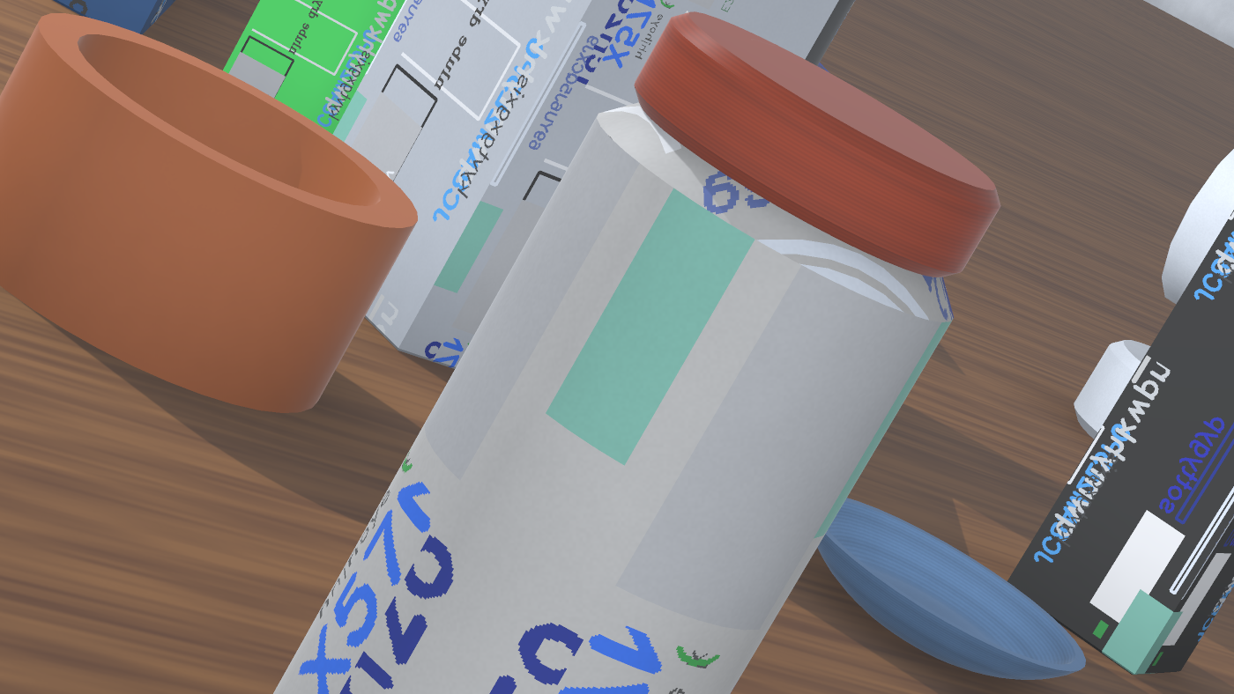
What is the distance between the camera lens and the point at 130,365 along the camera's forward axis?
0.696 meters

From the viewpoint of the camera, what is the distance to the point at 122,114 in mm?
688

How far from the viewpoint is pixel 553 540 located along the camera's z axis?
1.544 ft

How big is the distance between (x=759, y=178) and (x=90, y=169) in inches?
10.44

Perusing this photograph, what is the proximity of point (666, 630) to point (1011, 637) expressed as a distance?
397mm

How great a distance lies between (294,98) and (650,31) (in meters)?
0.134

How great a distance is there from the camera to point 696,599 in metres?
0.475

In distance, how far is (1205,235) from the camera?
1.242 meters

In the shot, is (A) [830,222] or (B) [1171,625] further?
(B) [1171,625]

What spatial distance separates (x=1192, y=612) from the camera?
93.2 cm

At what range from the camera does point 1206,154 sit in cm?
306.7

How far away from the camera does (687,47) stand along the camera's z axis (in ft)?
1.546

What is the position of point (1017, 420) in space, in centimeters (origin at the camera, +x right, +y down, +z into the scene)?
(14.8, 2.7, 120.6)

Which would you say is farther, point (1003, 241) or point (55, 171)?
point (1003, 241)

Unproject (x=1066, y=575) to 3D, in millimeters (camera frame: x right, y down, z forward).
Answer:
(128, 65, 933)

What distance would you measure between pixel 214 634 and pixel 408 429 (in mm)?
191

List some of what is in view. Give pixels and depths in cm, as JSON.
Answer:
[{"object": "bowl", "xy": [945, 594], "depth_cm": 86.9}]

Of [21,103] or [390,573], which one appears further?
[21,103]
